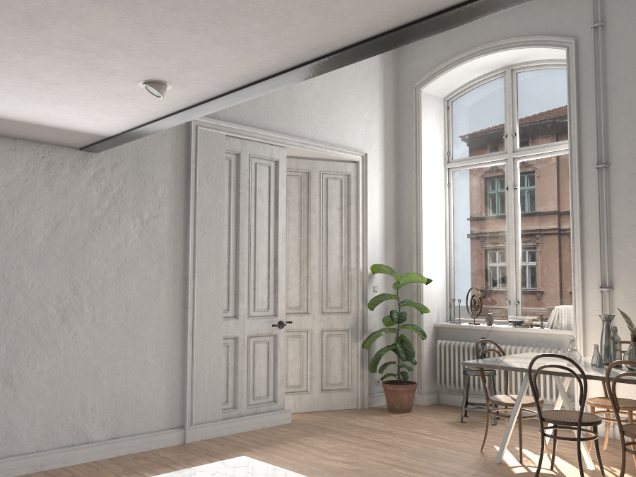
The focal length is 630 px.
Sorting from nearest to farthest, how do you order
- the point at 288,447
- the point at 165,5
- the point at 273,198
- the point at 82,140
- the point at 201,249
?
the point at 165,5 < the point at 82,140 < the point at 288,447 < the point at 201,249 < the point at 273,198

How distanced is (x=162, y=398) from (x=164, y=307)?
78cm

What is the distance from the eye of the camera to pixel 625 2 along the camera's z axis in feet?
19.3

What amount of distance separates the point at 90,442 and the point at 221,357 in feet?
4.48

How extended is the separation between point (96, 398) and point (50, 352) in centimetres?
54

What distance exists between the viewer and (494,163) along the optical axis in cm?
734

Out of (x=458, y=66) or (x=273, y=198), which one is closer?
(x=273, y=198)

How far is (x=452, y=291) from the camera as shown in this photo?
301 inches

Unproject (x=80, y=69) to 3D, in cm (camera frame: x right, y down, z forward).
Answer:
(-120, -85, 316)

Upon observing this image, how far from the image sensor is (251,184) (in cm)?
622

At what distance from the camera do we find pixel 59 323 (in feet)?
15.7

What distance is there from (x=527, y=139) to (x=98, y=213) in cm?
469

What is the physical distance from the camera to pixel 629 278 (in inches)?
225

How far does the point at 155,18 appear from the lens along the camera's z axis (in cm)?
256

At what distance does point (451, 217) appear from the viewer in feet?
25.4

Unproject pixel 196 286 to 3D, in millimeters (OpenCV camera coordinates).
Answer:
(-1104, 435, 5662)

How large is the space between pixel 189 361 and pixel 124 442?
86cm

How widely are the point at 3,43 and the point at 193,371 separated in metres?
3.46

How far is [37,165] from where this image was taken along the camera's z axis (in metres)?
4.75

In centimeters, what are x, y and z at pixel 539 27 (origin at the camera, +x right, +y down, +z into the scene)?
(229, -217, 649)

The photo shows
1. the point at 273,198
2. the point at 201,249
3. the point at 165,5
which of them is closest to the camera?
the point at 165,5

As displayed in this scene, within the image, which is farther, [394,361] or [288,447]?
[394,361]

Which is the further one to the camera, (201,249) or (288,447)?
(201,249)
